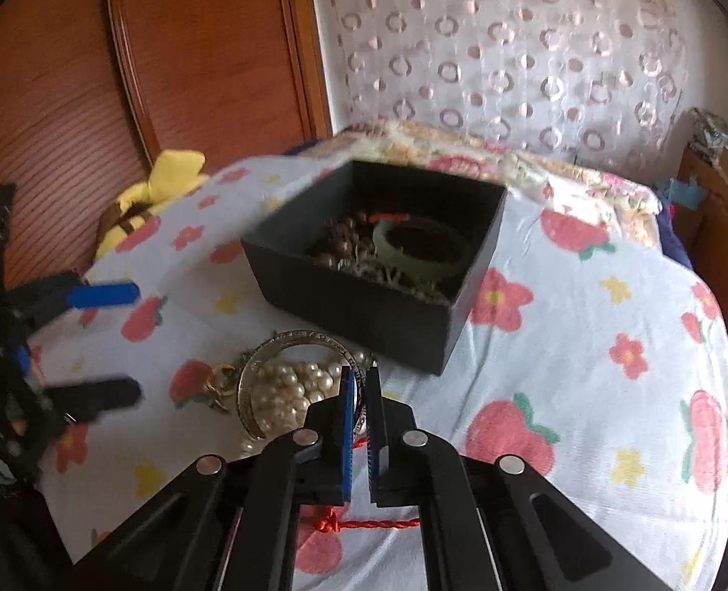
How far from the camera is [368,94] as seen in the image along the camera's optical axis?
182.7cm

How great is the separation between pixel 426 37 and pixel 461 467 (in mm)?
2101

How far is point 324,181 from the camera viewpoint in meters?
0.216

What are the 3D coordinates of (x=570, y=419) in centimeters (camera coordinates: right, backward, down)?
(11.0, -12.8, 6.5)

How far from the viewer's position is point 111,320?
0.215 m

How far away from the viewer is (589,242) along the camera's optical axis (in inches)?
8.88

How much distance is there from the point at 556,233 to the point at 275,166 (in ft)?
1.181

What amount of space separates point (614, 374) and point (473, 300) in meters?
0.107

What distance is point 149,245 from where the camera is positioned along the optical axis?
0.299m

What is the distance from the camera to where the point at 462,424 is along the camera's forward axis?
0.451 feet

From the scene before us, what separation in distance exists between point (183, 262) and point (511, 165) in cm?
108.6

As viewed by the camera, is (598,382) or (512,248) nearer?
(598,382)

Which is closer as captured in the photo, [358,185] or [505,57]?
[358,185]

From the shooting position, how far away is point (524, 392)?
0.144 metres

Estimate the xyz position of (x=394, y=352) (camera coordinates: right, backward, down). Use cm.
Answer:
(1.6, -15.9, 3.0)

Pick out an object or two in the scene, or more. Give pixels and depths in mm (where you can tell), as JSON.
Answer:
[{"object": "green bangle", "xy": [421, 248]}, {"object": "pearls", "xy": [291, 389], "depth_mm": 147}, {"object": "silver bangle", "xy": [278, 345]}, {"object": "wooden headboard", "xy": [110, 88]}]

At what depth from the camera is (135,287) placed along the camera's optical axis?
175 mm

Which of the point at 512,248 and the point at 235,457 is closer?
the point at 235,457
